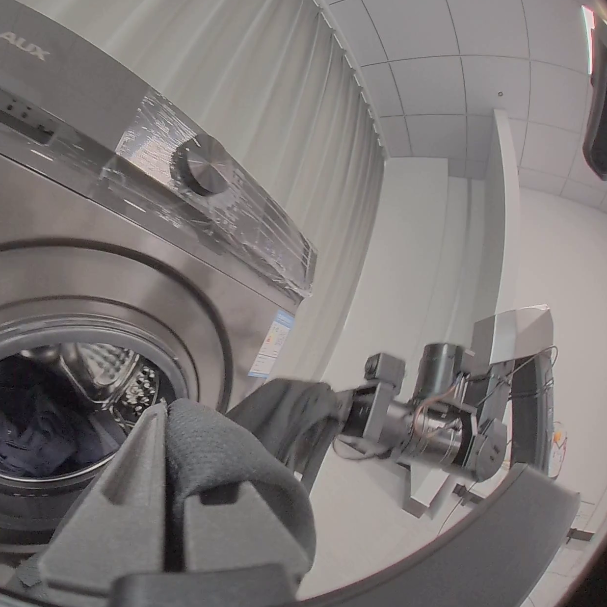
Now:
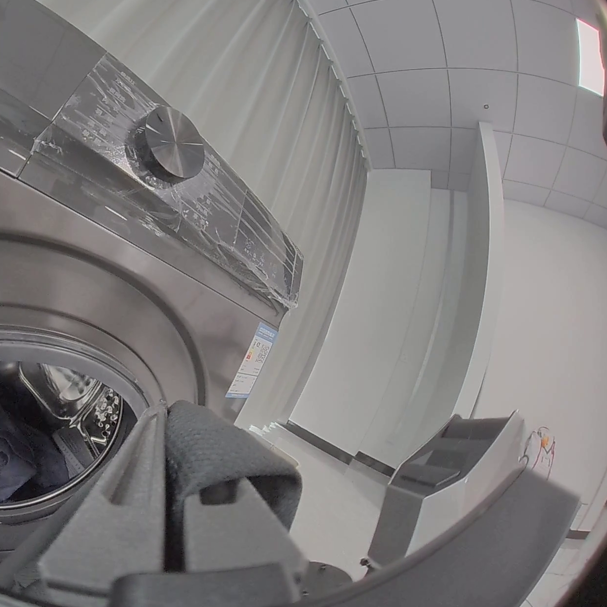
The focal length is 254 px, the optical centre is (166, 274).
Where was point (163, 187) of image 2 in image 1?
[200, 200]
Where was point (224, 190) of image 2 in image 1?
[248, 198]
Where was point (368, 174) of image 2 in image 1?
[385, 162]
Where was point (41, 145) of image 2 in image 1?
[107, 172]
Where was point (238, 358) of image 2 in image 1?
[257, 343]
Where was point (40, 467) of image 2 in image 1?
[78, 445]
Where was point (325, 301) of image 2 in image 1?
[343, 291]
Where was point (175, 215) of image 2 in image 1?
[209, 222]
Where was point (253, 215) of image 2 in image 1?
[272, 217]
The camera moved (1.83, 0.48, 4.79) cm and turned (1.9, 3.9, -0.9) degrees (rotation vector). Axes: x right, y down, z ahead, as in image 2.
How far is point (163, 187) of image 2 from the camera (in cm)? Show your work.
In image 1: (200, 200)
Lens distortion: small
Corrected for the turn = (200, 200) rotated by (-1.9, -3.9, 0.9) degrees = (183, 210)
Disparity in y = 210 - 187 = 23 px
Pixels from centre = 210 - 274 = -64 px
Depth = (focal length * move down - pixels from centre * move ahead) / disparity = (254 * 0.48 - (-64) * 4.79) / 23 = (121.92 - (-306.56)) / 23 = 428.48 / 23 = 18.6 cm
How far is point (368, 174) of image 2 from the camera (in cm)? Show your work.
In image 1: (385, 162)
Lens distortion: too large to triangulate
Depth by eye: about 222.0 cm
